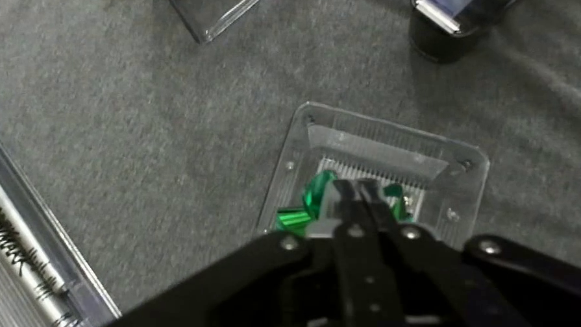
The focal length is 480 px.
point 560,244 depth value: 29.7 cm
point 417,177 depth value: 29.2 cm
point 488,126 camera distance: 31.5 cm
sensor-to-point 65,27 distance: 36.4 cm
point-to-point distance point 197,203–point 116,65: 12.4 cm
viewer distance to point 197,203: 32.6 cm
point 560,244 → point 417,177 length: 9.7 cm
